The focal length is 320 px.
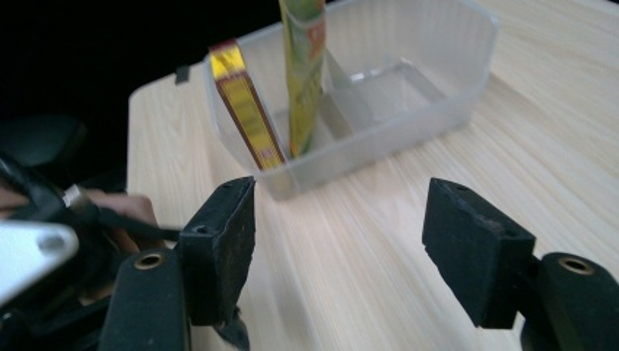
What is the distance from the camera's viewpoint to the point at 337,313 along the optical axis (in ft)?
0.745

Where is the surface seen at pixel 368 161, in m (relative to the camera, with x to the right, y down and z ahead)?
(0.056, -0.013, 0.299)

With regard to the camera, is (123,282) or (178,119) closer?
(123,282)

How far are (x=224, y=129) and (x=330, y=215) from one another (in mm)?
115

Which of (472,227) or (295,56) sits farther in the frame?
(295,56)

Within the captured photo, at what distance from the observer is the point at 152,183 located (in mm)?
355

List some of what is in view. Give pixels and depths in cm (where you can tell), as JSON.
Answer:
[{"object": "yellow-green spouted pouch", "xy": [304, 66], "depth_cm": 23.1}, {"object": "clear plastic bin", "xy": [409, 125]}]

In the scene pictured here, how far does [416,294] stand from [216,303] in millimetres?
189

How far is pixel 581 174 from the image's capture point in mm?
250

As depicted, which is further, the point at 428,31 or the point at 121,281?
the point at 428,31

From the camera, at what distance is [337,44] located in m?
0.348

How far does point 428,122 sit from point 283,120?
0.532ft

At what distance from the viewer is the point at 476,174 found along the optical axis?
0.889 feet

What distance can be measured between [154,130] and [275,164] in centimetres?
23.5

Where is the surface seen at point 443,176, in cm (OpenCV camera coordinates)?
(11.7, 0.1, 27.8)

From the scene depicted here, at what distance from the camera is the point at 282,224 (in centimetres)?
28.4

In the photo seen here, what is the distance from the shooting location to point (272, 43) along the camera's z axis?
32.5 cm

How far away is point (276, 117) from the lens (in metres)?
0.372
